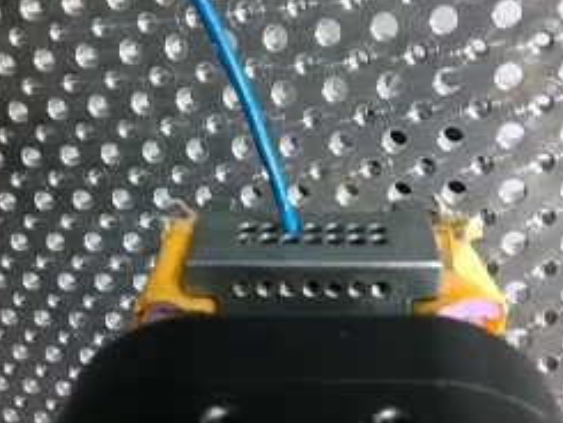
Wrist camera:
Need depth of the spot at pixel (14, 359) from the camera. Tell me briefly.
360 mm or so.
Compute the depth of the connector at (309, 247) in camera coordinates. Tell me briefly.
Somewhere near 121 mm.
How far into the scene is the spot at pixel (237, 47), counting from the camera? Answer in a sentence.
I'd say 254 mm.
